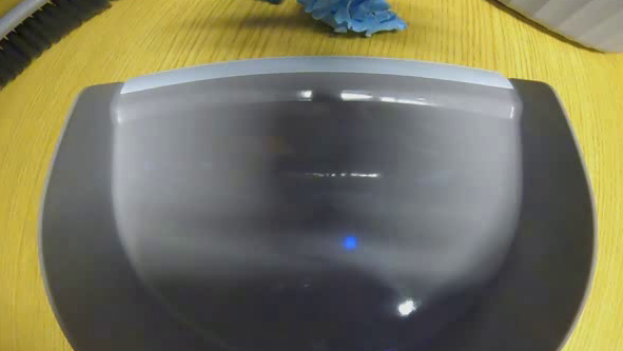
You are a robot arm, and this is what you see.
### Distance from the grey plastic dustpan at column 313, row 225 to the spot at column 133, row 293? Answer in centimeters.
8.3

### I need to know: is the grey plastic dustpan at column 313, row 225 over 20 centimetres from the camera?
no

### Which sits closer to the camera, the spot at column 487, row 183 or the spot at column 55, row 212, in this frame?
spot at column 55, row 212

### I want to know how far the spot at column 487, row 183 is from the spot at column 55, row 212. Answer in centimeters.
17.6

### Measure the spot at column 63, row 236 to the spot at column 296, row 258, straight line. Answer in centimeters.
9.4

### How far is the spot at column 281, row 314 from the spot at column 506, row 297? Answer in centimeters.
9.1

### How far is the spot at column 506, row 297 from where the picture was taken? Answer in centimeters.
10.9

